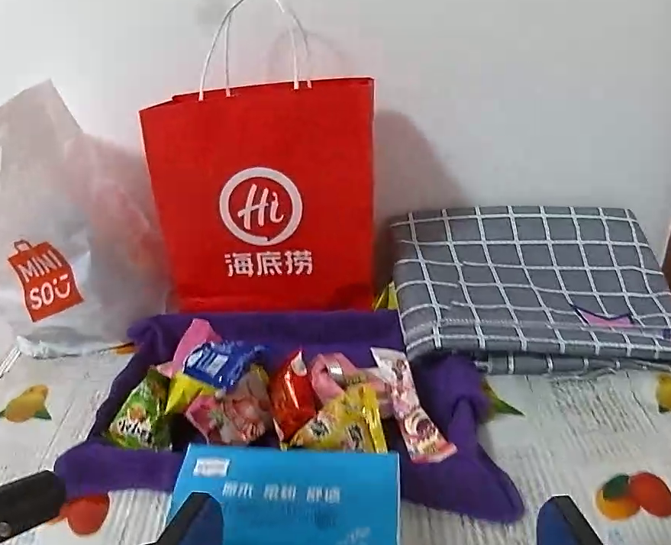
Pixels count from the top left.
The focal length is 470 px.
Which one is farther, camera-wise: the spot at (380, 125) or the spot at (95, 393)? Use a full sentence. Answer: Depth comparison of the spot at (380, 125) and the spot at (95, 393): the farther is the spot at (380, 125).
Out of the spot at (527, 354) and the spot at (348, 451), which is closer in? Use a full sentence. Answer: Out of the spot at (527, 354) and the spot at (348, 451), closest to the camera is the spot at (348, 451).
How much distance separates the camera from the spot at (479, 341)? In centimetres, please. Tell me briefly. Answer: The spot at (479, 341) sits 42.4 centimeters from the camera.
